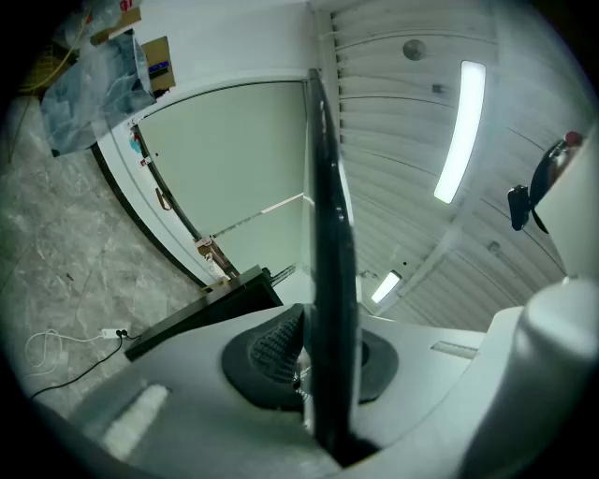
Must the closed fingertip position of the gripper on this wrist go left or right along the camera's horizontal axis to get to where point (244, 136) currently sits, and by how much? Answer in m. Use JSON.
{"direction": "left", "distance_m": 0.671}

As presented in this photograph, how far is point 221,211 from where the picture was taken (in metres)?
1.78

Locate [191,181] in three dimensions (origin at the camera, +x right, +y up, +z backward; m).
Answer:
(-1.277, 0.645, -1.349)

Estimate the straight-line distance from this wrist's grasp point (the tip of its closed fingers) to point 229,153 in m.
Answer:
1.88

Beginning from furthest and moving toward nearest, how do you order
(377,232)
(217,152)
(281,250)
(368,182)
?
(281,250), (377,232), (368,182), (217,152)

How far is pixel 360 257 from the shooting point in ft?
9.35

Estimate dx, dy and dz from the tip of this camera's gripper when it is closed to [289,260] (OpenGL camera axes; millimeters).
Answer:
(-260, -486, -3084)

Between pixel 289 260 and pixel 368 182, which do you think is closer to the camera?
pixel 368 182

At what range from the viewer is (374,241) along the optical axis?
230.0 cm

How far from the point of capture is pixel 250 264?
260.6 centimetres

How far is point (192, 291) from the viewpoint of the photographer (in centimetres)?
164.7

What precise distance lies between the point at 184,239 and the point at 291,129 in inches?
80.34

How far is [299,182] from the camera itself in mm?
2236

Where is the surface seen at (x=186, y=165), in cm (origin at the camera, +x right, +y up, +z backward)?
(-126.6, 80.2, -121.8)

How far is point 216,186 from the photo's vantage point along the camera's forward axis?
155.8cm

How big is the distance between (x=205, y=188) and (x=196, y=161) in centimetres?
34.5

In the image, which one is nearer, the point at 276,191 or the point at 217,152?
the point at 217,152

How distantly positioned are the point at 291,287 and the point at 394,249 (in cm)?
254.9

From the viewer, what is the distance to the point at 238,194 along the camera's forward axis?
1.78 metres

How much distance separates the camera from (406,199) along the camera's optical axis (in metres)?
1.48

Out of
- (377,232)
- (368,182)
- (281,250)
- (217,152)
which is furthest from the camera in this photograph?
(281,250)

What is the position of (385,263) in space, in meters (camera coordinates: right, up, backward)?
(1.528, -0.478, -2.317)

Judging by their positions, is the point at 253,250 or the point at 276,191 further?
the point at 253,250

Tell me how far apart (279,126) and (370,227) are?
2.06m

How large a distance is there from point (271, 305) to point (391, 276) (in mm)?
1854

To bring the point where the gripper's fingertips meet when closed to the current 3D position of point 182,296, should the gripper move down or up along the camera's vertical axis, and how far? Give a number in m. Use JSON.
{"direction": "down", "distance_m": 0.687}

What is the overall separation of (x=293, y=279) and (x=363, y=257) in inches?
66.39
